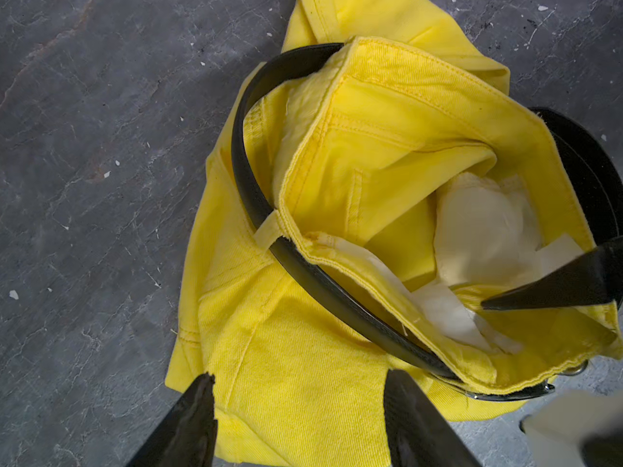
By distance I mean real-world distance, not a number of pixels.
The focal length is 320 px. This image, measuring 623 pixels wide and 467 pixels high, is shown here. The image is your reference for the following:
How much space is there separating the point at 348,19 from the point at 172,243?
0.245 metres

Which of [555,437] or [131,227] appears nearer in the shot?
[555,437]

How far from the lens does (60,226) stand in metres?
0.297

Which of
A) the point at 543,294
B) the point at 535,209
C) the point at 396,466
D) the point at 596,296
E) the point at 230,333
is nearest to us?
the point at 396,466

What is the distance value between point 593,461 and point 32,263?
1.285ft

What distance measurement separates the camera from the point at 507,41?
306mm

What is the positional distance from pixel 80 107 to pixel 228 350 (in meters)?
0.277

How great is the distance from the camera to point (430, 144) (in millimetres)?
254

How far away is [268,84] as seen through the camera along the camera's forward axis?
0.727 feet

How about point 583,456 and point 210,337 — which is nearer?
point 583,456

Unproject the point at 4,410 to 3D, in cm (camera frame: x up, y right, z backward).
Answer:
(-14.3, -26.7, -28.2)

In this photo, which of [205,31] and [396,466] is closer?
[396,466]

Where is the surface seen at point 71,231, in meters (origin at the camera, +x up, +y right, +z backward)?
(0.003, -0.226, -0.296)

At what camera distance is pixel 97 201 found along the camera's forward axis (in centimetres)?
29.8

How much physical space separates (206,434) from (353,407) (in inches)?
5.60

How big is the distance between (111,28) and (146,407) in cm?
34.6

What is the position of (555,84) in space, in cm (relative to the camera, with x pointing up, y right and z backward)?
(13.1, 22.7, -30.2)

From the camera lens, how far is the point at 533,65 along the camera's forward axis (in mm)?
304

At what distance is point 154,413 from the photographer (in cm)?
27.9

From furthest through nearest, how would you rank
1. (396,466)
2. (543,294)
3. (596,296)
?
(543,294) → (596,296) → (396,466)

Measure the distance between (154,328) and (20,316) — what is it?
126 millimetres

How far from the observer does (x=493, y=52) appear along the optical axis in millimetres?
305

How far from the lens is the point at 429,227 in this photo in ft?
0.816
